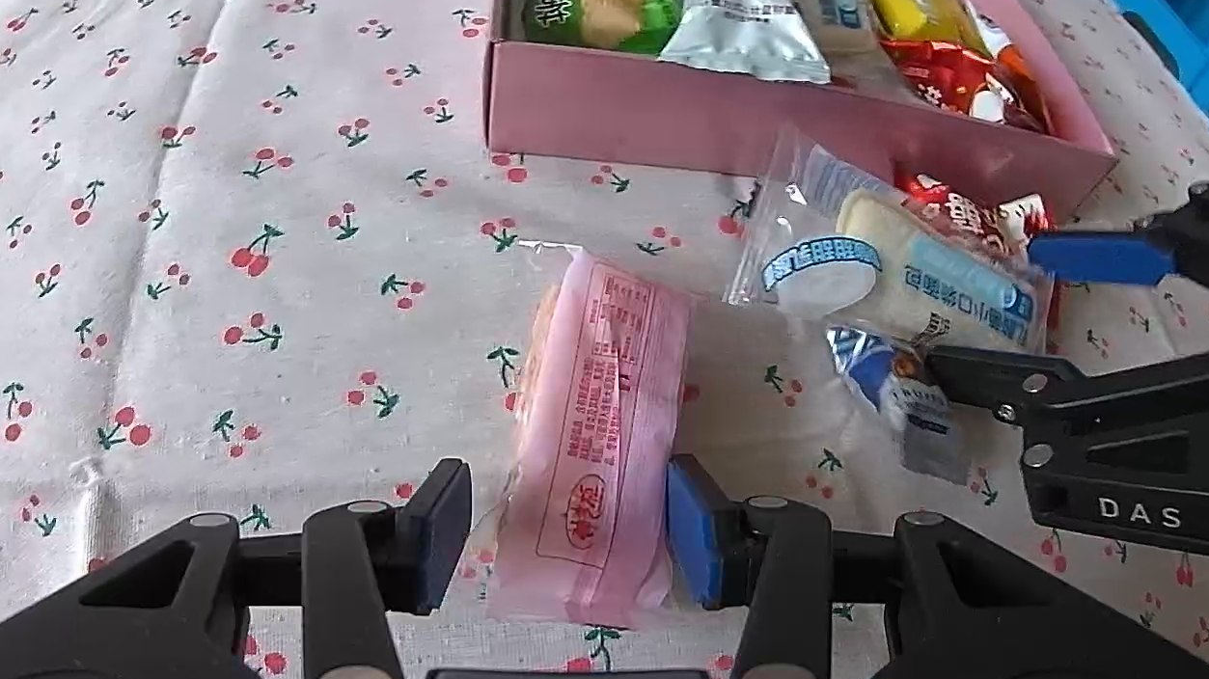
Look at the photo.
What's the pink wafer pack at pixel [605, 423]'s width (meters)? 0.031 meters
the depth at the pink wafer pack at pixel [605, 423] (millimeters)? 149 millimeters
